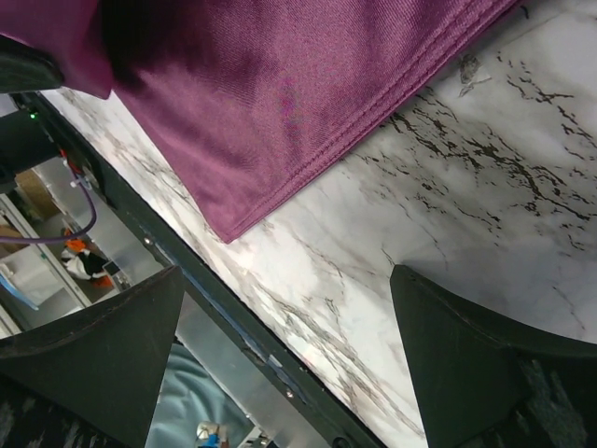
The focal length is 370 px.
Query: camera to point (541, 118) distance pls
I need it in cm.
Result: Approx. 8.2 centimeters
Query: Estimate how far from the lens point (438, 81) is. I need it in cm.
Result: Approx. 9.4 centimeters
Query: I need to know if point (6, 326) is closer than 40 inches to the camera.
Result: No
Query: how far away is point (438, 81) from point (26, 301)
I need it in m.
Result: Approx. 2.525 meters
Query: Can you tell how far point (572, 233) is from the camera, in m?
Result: Approx. 0.093 meters
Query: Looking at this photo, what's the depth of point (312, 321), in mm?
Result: Approx. 245 millimeters
